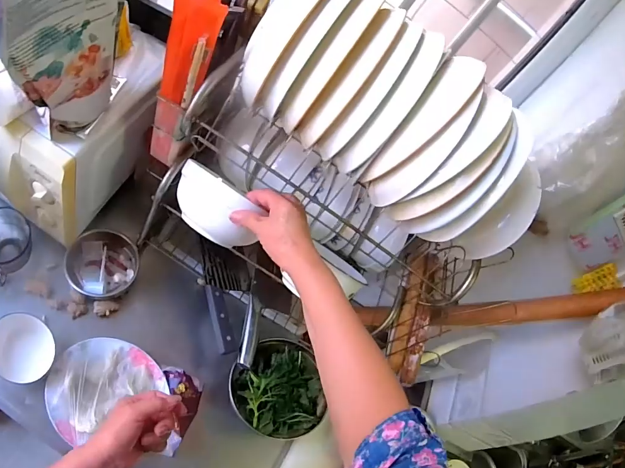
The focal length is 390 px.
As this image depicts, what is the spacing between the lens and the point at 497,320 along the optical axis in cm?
59.8

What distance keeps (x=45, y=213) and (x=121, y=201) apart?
192 mm

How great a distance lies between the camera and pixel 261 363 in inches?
24.48

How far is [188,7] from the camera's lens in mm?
326

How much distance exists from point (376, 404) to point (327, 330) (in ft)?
0.30

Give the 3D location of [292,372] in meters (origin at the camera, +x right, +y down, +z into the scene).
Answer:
(-0.026, 0.229, 0.613)

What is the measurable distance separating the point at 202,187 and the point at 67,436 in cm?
43.7

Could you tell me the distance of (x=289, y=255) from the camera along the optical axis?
1.368ft

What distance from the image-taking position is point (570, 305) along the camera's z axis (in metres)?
0.56

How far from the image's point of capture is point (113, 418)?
346 mm

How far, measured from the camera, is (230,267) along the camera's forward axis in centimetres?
68.9

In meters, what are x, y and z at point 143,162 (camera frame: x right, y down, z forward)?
(-0.315, -0.134, 0.672)

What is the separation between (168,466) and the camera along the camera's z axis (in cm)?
59.5

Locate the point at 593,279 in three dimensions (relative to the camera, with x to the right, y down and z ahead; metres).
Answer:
(0.488, 0.083, 0.529)

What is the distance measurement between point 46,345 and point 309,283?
0.42 metres

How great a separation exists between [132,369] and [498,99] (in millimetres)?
636

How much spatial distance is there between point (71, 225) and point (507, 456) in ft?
4.24

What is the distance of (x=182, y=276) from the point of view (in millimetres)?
741
